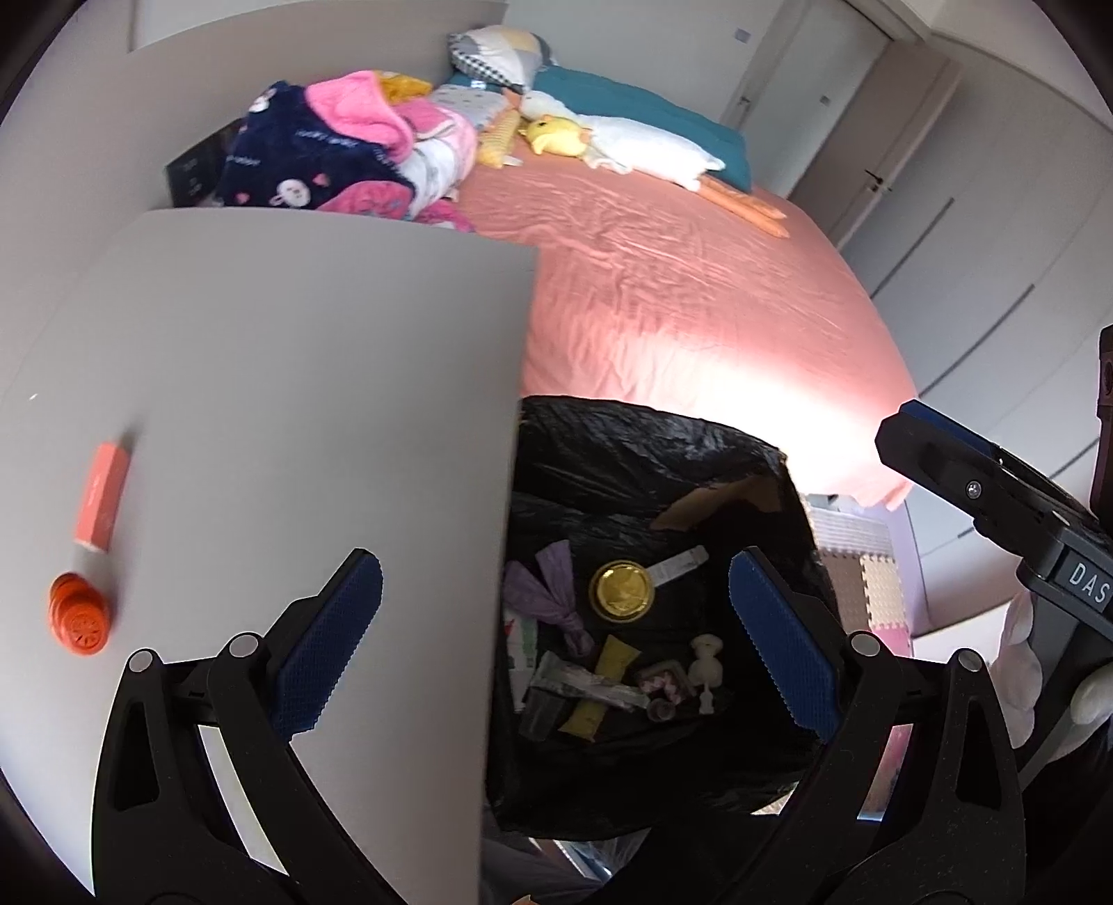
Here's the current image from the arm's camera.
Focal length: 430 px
need width of the gold foil cup @ (620, 592)
I need it in centimetres.
=> 7.8 cm
Estimate the true distance between the gold foil cup @ (620, 592) and the black bag @ (600, 473). I need it in centimetres.
=> 14.8 cm
what depth is the gold foil cup @ (620, 592) at
I need it in centimetres.
=> 48.6 cm
